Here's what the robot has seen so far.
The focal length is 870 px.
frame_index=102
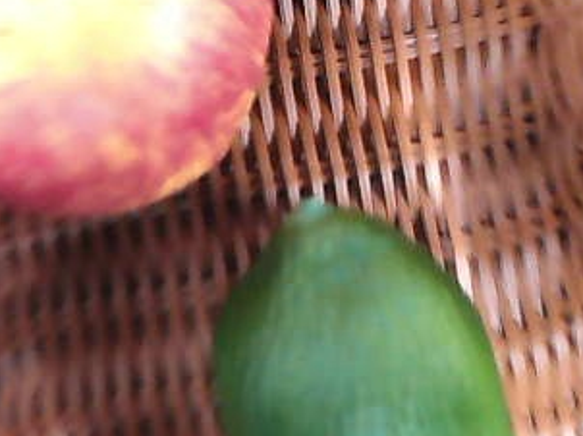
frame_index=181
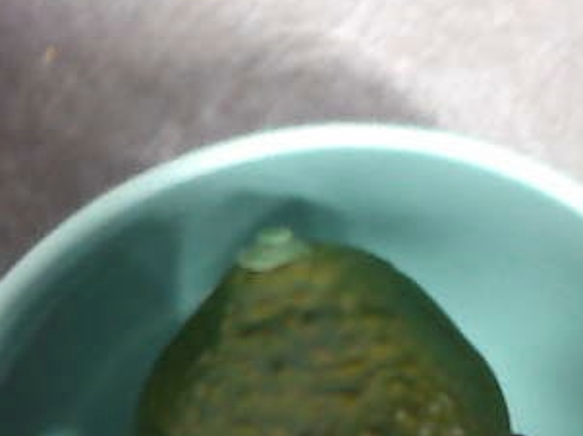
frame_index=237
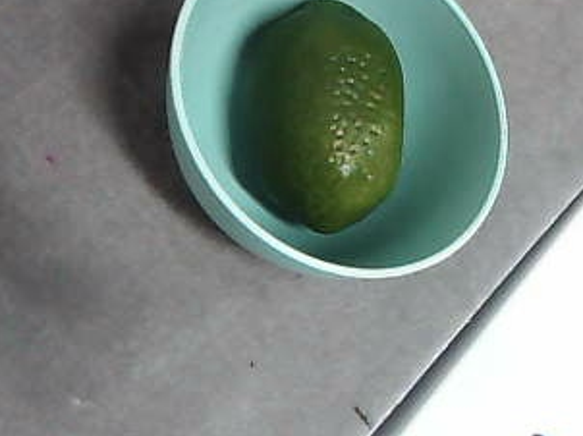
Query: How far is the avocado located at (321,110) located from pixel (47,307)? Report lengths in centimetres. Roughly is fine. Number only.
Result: 11
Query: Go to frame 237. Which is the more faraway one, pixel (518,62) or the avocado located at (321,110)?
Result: pixel (518,62)
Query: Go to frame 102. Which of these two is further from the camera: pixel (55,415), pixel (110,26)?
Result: pixel (55,415)
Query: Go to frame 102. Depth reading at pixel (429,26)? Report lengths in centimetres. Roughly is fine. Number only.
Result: 20
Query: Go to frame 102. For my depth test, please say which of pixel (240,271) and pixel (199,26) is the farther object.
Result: pixel (240,271)
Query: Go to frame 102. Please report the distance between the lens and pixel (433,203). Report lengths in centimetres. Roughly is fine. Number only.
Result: 20
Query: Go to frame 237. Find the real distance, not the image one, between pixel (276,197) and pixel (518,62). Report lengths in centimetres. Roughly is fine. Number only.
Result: 15
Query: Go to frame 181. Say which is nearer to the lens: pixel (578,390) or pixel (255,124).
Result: pixel (578,390)
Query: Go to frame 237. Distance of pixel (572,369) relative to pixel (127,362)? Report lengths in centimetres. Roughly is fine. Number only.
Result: 18
